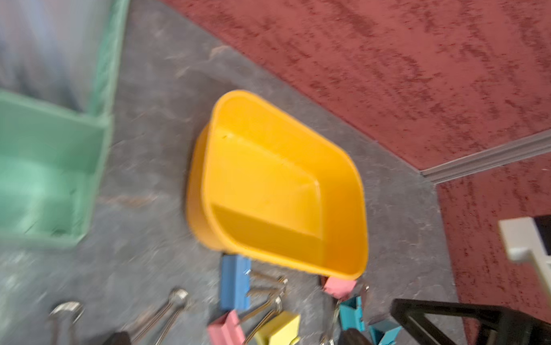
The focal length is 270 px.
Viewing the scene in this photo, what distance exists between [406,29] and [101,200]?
45.0cm

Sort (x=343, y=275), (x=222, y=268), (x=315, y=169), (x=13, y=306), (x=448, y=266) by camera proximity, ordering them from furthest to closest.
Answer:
(x=448, y=266)
(x=315, y=169)
(x=343, y=275)
(x=222, y=268)
(x=13, y=306)

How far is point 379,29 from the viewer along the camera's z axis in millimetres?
426

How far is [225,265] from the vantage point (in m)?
0.283

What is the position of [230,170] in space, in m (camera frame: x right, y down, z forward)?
(-0.058, -0.001, 0.335)

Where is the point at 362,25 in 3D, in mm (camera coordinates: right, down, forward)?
(117, -193, 417)

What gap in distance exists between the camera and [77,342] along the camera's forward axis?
0.592 ft

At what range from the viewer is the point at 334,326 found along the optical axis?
0.380m

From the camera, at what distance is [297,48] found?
1.462ft

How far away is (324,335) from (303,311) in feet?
0.152

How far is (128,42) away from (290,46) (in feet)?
0.794

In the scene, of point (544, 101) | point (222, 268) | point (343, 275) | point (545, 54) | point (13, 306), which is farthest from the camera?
point (544, 101)

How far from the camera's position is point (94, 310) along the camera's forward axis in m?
0.194

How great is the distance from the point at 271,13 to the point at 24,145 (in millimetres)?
336

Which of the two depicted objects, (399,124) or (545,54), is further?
(399,124)

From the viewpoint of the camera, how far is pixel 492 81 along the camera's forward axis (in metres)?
0.533

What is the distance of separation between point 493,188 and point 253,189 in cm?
66.2

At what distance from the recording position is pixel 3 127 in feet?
0.483

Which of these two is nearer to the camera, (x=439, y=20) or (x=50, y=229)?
(x=50, y=229)

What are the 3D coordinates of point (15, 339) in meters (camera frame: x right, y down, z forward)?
(-0.181, 0.109, 0.157)

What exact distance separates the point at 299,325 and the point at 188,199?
0.681 feet

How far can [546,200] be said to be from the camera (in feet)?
2.196

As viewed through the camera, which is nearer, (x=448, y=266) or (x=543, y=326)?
(x=543, y=326)
